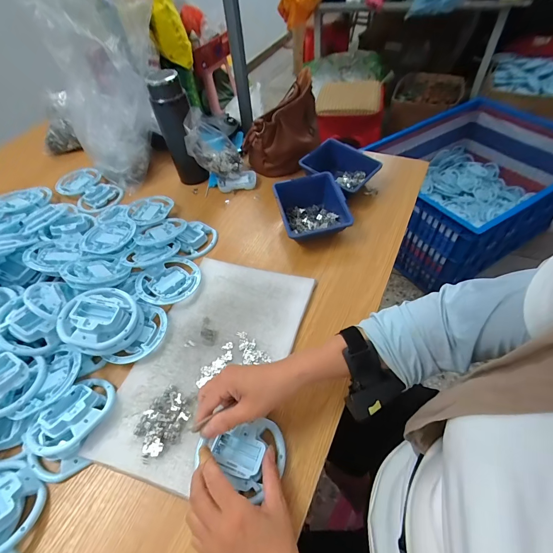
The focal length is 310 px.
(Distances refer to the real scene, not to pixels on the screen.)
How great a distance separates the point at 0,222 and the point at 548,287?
88.2 centimetres

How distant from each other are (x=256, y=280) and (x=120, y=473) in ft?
1.044

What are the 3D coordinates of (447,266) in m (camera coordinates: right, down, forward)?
(0.616, -0.035, 1.112)

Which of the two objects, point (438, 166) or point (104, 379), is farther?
point (438, 166)

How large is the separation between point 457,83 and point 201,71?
55.40 inches

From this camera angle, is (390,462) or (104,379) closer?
(390,462)

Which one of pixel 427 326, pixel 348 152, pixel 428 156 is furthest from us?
pixel 428 156

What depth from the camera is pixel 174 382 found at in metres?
0.432

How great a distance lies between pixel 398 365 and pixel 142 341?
0.363 metres

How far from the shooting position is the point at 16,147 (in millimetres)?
820

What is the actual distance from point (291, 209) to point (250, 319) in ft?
0.838

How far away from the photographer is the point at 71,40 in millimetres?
572

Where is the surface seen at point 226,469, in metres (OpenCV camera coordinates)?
(-0.055, 0.214, 0.343)

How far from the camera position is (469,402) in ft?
0.815

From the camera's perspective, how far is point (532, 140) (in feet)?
4.298

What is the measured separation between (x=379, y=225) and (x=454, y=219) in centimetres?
54.3

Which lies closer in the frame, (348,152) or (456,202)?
(348,152)

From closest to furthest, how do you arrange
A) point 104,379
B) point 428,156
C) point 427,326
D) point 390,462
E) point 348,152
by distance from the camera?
point 427,326 < point 390,462 < point 104,379 < point 348,152 < point 428,156

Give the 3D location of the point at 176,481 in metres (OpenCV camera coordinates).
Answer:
(-0.115, 0.237, 0.357)

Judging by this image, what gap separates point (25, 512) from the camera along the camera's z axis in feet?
1.153

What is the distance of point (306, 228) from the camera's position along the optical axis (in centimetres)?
59.4

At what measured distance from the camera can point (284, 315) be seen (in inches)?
19.16

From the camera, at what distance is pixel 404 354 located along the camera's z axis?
1.122 ft
